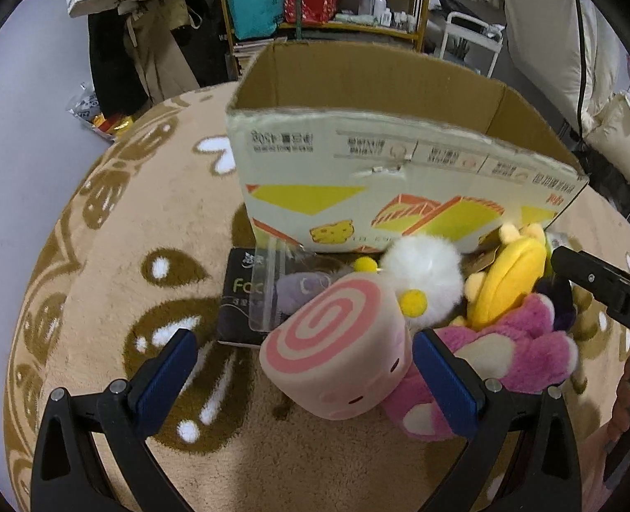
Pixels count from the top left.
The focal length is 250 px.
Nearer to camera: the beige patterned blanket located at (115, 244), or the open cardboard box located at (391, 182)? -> the open cardboard box
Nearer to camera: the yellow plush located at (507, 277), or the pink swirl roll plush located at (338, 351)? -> the pink swirl roll plush
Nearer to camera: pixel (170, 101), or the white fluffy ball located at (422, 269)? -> the white fluffy ball located at (422, 269)
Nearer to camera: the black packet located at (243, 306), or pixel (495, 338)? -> pixel (495, 338)
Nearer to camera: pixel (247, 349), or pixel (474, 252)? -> pixel (247, 349)
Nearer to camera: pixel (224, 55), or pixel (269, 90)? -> pixel (269, 90)
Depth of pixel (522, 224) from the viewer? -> 148 mm
